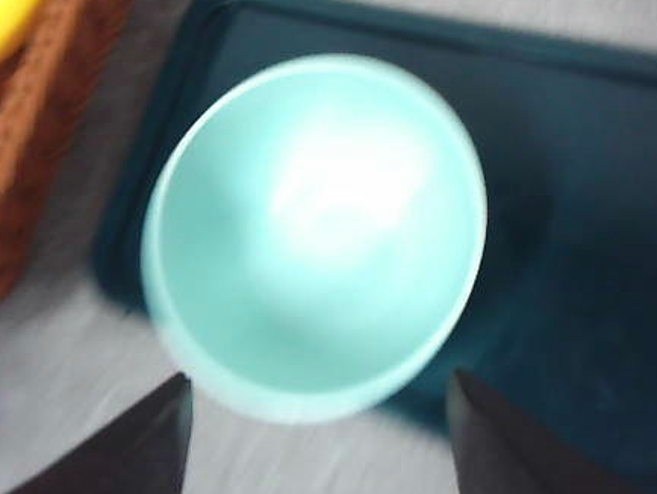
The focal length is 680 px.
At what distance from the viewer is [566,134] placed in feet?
0.89

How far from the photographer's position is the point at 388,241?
10.87 inches

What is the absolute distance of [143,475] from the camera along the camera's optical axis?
0.318 feet

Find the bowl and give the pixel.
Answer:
(314, 234)

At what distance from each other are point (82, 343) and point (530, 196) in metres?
0.21

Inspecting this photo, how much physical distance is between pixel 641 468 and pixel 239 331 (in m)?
0.15

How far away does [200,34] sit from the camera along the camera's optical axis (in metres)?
0.33

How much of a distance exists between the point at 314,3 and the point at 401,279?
138 millimetres

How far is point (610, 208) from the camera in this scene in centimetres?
25.9

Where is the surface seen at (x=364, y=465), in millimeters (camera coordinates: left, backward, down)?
(-14, -271, 86)

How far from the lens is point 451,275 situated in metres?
0.23

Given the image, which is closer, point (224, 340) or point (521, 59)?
point (224, 340)

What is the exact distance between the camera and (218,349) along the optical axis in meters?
0.24

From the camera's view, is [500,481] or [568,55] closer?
[500,481]

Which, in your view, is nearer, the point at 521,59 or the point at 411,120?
the point at 411,120

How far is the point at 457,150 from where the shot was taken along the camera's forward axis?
0.22 meters

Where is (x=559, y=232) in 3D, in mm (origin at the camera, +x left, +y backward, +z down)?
(-88, -263, -6)

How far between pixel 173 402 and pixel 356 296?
17.1 cm
